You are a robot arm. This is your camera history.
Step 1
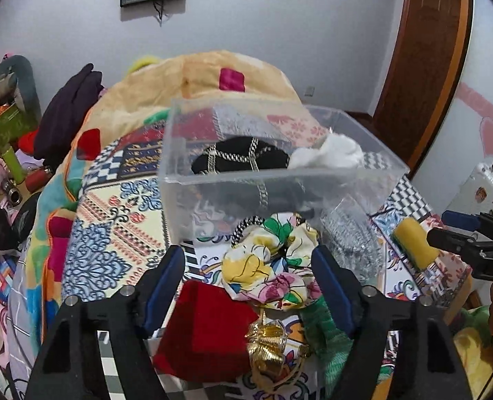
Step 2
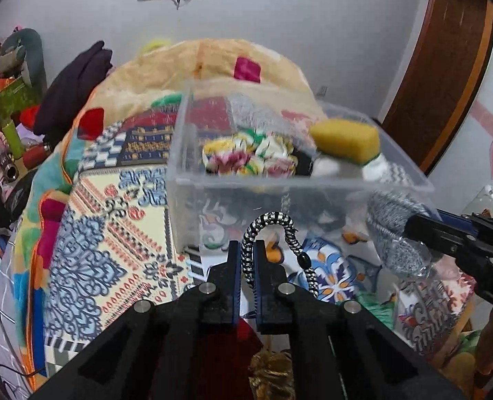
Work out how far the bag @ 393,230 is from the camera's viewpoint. 0.124 m
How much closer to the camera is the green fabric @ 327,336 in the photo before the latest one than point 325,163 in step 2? 0.077 m
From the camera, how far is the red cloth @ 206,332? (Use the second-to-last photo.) 0.115 m
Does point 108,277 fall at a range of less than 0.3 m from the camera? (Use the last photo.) yep
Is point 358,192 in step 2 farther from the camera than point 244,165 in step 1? nope
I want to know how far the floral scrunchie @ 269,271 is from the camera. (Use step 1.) 0.140 m
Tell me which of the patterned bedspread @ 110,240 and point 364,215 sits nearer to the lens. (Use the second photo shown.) the patterned bedspread @ 110,240
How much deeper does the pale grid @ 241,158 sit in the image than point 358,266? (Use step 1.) 0.093 m
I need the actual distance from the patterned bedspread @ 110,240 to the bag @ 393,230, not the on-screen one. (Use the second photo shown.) 0.216 m
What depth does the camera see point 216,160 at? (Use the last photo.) 0.159 m
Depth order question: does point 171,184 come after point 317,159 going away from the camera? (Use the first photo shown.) nope
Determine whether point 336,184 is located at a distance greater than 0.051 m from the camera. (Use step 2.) yep
